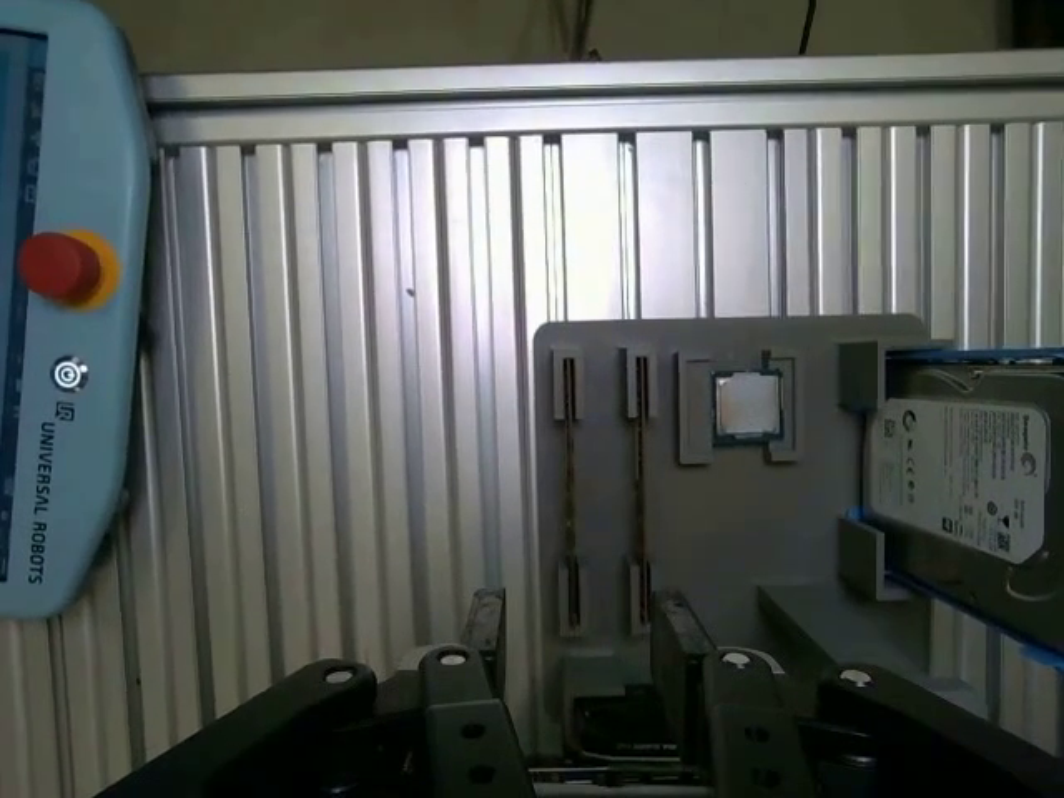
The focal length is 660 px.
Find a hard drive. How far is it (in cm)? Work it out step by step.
Location: (966, 436)
Opposite edges: (963, 353), (963, 605)
Apparent span = 605 - 353 = 252 px
True span ≈ 10.5 cm
Depth = focal length · true span / apparent span = 660 · 10.5 / 252 = 27.5 cm
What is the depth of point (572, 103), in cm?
34.5
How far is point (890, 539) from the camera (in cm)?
32.0
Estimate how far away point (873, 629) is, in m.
0.35
